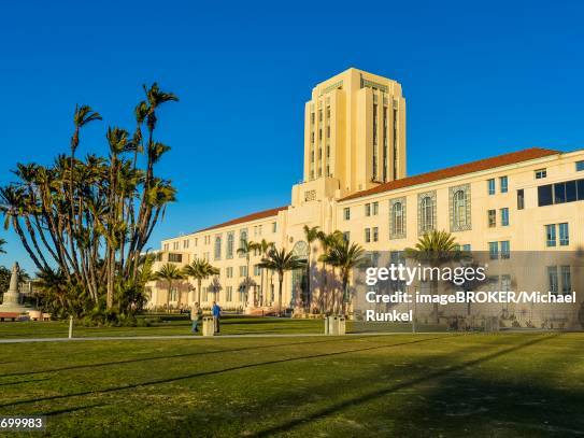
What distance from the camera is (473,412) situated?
392 inches

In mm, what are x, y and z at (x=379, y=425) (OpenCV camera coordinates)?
(1357, 3215, 8801)

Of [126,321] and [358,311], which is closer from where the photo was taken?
[126,321]

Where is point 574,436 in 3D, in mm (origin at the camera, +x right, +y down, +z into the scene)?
(4158, 3194, 8300)

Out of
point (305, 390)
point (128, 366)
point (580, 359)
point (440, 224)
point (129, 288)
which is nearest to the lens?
point (305, 390)

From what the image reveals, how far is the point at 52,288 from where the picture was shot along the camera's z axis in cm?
4584

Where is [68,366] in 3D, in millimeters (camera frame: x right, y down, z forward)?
(-6134, 4041, 15526)

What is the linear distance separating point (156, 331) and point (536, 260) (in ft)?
113

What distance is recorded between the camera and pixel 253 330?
3644cm

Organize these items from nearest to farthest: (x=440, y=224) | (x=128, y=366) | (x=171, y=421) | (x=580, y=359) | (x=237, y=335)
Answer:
(x=171, y=421) → (x=128, y=366) → (x=580, y=359) → (x=237, y=335) → (x=440, y=224)

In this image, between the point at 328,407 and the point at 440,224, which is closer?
the point at 328,407

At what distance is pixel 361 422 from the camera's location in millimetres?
9012

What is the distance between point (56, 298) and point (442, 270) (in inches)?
1460

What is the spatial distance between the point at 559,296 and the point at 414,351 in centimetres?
3061

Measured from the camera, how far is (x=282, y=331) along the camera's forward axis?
35.5m

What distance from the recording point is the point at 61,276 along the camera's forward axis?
157ft

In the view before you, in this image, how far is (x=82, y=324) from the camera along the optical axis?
37885 mm

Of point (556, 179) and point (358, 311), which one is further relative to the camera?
point (358, 311)

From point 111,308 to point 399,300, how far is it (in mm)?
37033

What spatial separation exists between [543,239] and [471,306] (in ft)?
30.8

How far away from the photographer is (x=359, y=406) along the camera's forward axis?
10.3m

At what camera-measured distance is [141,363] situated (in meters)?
16.6

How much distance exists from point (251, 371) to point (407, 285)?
2096 inches
